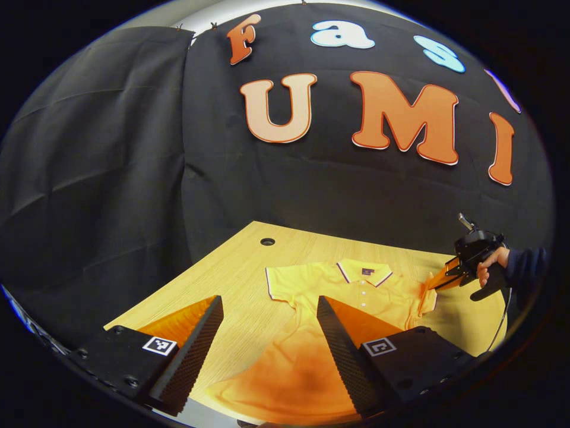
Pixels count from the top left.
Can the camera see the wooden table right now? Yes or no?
Yes.
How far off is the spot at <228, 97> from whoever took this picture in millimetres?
642 millimeters.
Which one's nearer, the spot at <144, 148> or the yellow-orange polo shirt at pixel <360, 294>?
The yellow-orange polo shirt at pixel <360, 294>.
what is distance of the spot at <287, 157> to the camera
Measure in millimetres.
692 millimeters.
